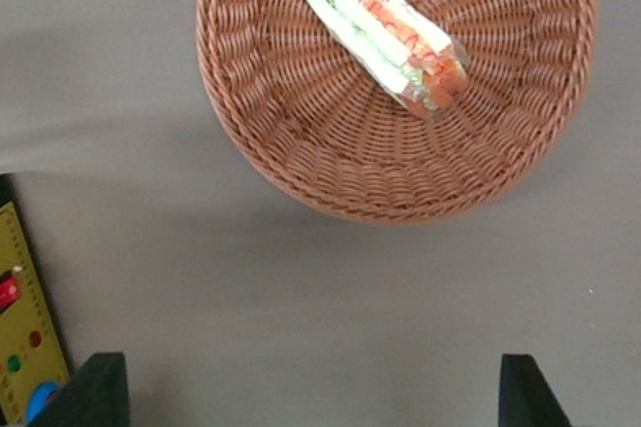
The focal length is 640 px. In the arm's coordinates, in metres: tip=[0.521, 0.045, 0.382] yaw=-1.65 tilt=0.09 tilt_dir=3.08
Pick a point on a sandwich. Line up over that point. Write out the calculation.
Sandwich: at (381, 31)
Where the gripper would land: (347, 111)
Error right in the image: about 0.026 m
Error up in the image: about 0.068 m
Image right, in the arm's axes = (cos(yaw), sin(yaw)) = (cos(-1.65), sin(-1.65)) = (-0.079, -0.997)
Image up, in the arm's axes = (-sin(yaw), cos(yaw)) = (0.997, -0.079)
Move = error right * image right + error up * image up = 0.026 * (-0.079, -0.997) + 0.068 * (0.997, -0.079) = (0.066, -0.031) m
New position = tip + move = (0.521, 0.045) + (0.066, -0.031) = (0.587, 0.014) m
Length of the move = sqrt(0.066^2 + (-0.031)^2) = 0.073 m
Lined up already (within 0.02 m)? 0.073 >= 0.02, so no
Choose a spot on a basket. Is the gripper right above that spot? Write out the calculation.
Basket: at (264, 105)
Where the gripper would land: (347, 111)
Error right in the image: about -0.066 m
Error up in the image: about 0.007 m
Image right, in the arm's axes = (cos(yaw), sin(yaw)) = (cos(-1.65), sin(-1.65)) = (-0.079, -0.997)
Image up, in the arm's axes = (-sin(yaw), cos(yaw)) = (0.997, -0.079)
Move = error right * image right + error up * image up = -0.066 * (-0.079, -0.997) + 0.007 * (0.997, -0.079) = (0.012, 0.065) m
New position = tip + move = (0.521, 0.045) + (0.012, 0.065) = (0.533, 0.110) m
Length of the move = sqrt(0.012^2 + 0.065^2) = 0.066 m
Lined up (within 0.02 m)? 0.066 >= 0.02, so no
